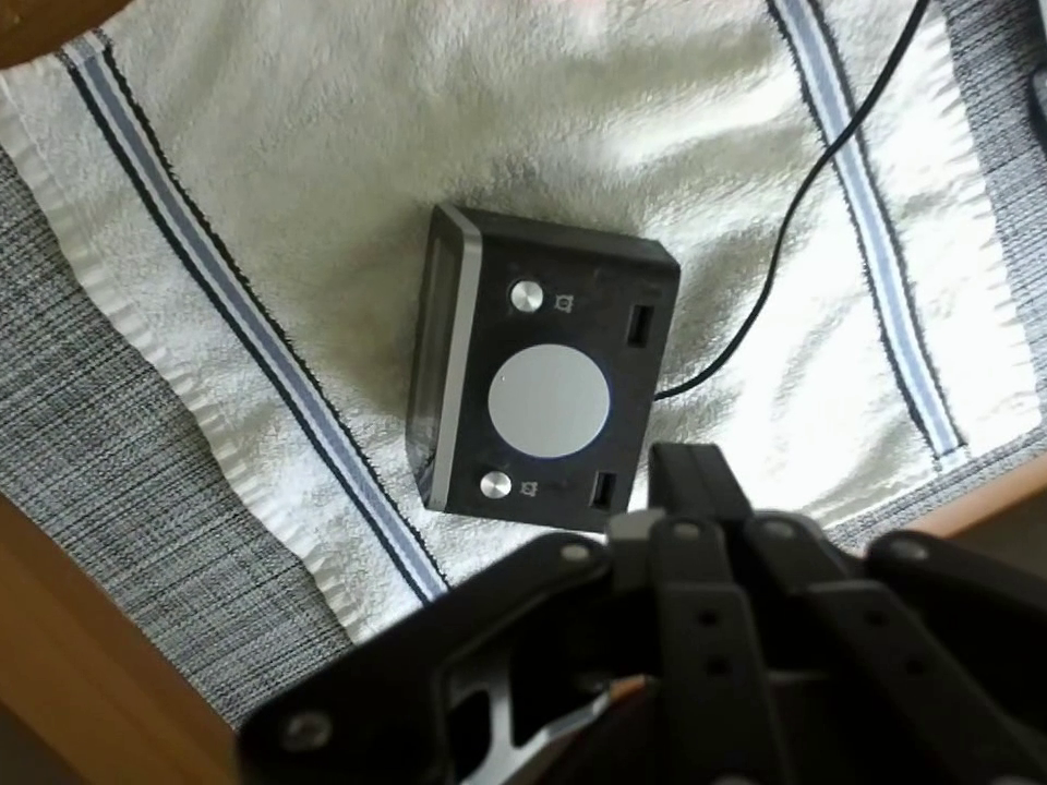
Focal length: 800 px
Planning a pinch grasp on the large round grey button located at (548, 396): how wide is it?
1.5 inches.
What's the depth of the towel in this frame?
11.1 inches.
